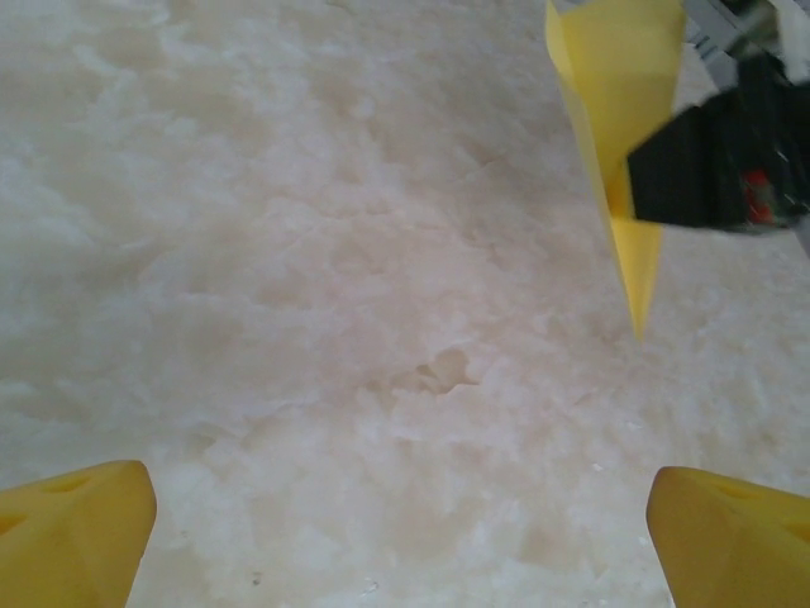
Measured only along the gripper's pointing direction, how far away from the fingertips is the paper at x=614, y=50? Answer: 237 mm.
What horizontal-and-vertical displacement aligns the gripper with the paper at x=614, y=50? Answer: Right 117 mm, up 80 mm.
